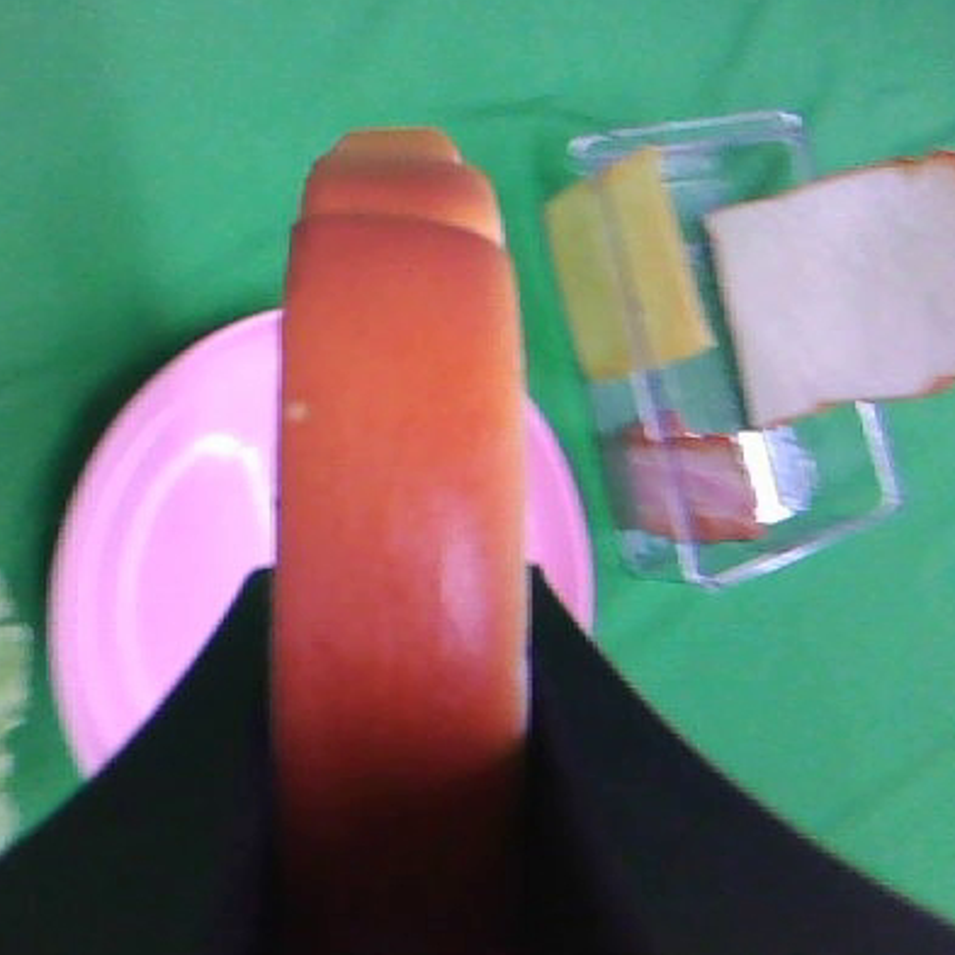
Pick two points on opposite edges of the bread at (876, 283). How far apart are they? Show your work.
Physical size ≈ 9.9 cm
Endpoints: (852, 170), (902, 398)
Size in pixels = √((902 - 852)² + (398 - 170)²) = 233 px
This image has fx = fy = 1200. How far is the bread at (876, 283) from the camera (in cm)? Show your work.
Distance = focal length · physical size / size in pixels = 1200 · 9.9 / 233 = 51.0 cm
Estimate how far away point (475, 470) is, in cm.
8.4
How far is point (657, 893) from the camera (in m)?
0.066
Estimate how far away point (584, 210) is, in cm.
49.7
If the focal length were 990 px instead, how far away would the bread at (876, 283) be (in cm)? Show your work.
Distance = focal length · physical size / size in pixels = 990 · 9.9 / 233 = 42.1 cm
